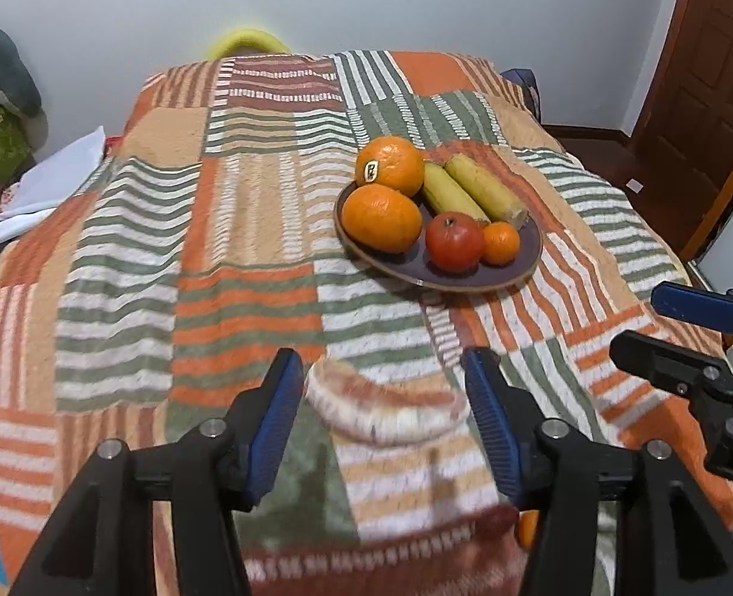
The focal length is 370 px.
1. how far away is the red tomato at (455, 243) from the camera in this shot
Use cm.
27.1
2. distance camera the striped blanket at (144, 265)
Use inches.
11.0
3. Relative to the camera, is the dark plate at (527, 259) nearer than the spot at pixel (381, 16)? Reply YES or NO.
YES.
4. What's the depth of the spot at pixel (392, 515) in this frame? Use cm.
18.5
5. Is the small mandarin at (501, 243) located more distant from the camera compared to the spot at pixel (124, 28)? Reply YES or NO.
NO.
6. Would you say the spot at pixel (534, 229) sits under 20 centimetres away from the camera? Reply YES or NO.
NO.
